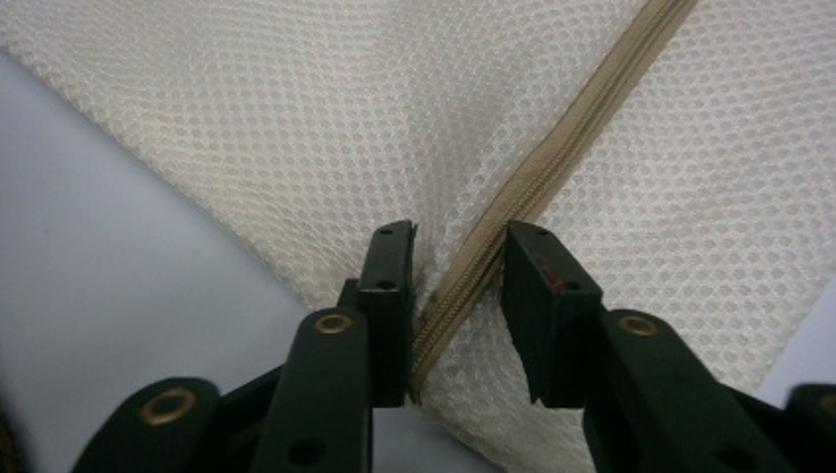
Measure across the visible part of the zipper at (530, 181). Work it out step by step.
True size ≈ 1.1 cm
Opposite edges: (516, 172), (552, 196)
Size in the image = √((552 - 516)² + (196 - 172)²) = 43 px
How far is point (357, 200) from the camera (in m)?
0.11
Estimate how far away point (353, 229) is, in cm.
10.6
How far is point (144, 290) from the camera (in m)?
0.12
